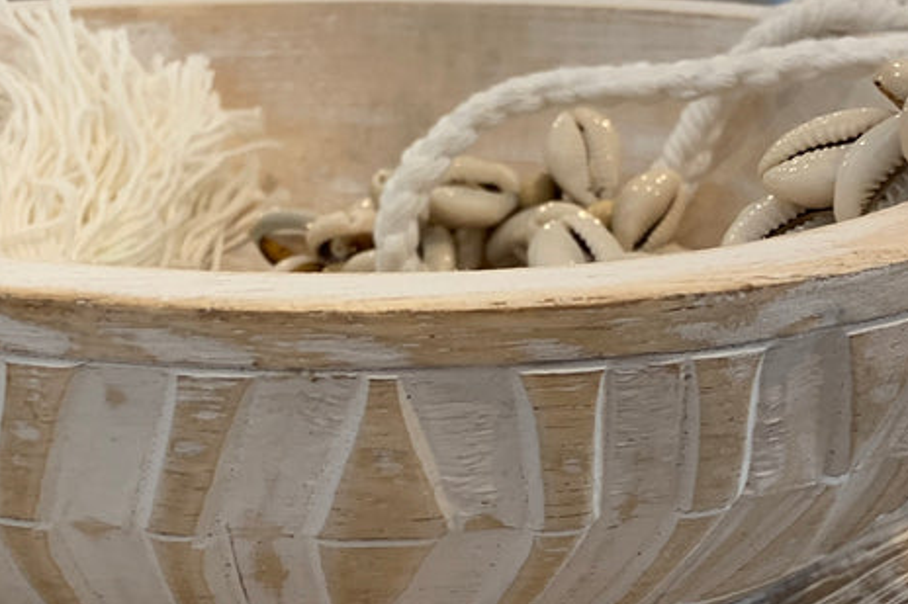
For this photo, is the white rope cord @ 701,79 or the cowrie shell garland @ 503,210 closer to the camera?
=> white rope cord
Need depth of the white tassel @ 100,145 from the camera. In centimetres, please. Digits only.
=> 49.3
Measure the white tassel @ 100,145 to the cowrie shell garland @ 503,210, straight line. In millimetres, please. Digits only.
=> 118
